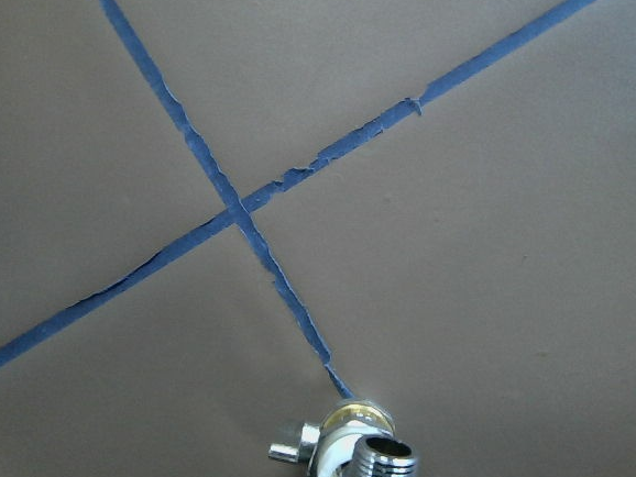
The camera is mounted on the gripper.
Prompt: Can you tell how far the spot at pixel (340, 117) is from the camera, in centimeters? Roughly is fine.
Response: I'd say 31 centimeters.

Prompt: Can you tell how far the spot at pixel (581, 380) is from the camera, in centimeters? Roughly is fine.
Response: I'd say 29 centimeters.

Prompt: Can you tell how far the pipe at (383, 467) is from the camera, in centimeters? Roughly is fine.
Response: I'd say 14 centimeters.

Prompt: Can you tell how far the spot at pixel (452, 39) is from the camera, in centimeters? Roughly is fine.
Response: I'd say 32 centimeters.

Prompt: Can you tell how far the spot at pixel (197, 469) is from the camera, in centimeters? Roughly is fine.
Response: I'd say 29 centimeters.

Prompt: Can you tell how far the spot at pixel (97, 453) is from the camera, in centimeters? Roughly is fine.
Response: I'd say 30 centimeters.

